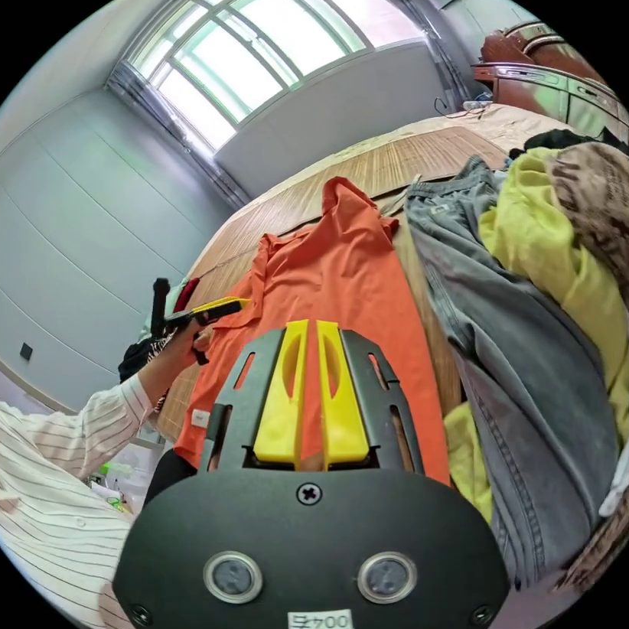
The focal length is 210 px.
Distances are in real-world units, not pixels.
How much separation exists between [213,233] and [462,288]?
8.083ft

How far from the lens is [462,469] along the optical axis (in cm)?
15.3

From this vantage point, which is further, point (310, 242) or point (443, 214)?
point (310, 242)

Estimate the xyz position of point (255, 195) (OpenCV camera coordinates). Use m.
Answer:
(-0.659, -1.343, 2.162)

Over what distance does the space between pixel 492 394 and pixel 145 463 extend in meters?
2.23

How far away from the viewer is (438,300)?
252 millimetres

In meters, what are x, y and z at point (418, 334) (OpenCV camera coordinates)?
(0.143, 0.026, 0.273)

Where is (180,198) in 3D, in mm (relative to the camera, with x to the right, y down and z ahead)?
(-1386, -1232, 1800)

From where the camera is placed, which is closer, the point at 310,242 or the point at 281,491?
the point at 281,491

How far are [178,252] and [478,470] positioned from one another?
2327 mm

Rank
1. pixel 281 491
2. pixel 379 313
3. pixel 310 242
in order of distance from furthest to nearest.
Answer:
pixel 310 242, pixel 379 313, pixel 281 491

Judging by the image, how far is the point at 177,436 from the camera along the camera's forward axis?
1.403 feet

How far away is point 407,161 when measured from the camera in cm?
60.1

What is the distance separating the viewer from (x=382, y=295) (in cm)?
35.0

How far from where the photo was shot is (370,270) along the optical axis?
398 millimetres

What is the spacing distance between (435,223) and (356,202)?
9.83 inches

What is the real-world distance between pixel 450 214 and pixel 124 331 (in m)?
2.01

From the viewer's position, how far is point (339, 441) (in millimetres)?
60

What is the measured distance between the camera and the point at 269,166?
1.84m

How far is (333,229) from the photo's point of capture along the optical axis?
512 millimetres

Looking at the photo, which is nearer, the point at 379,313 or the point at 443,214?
the point at 443,214

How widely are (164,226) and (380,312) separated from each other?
2.20 m

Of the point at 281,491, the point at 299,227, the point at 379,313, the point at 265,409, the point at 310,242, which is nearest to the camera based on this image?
the point at 281,491
